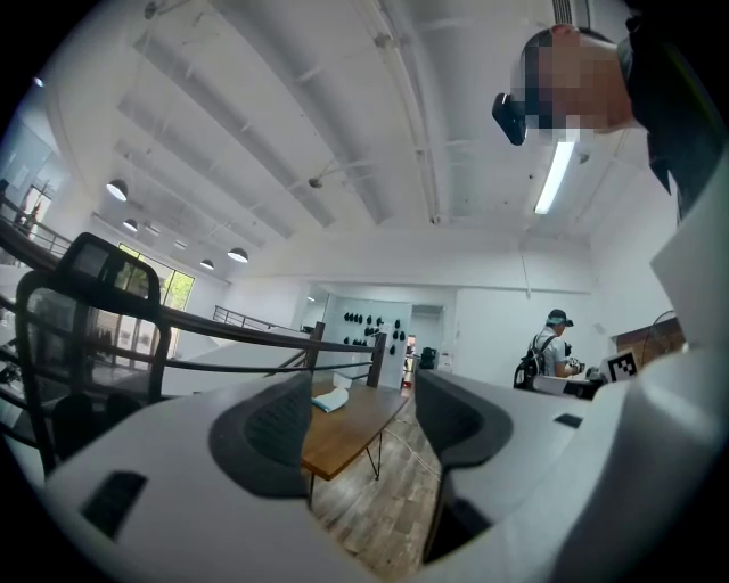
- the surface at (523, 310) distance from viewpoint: 200.7 cm.
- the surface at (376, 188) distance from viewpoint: 285.8 cm.
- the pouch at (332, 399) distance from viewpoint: 79.4 cm.
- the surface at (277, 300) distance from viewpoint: 436.5 cm.
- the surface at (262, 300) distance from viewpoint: 466.0 cm.
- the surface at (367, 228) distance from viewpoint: 377.0 cm.
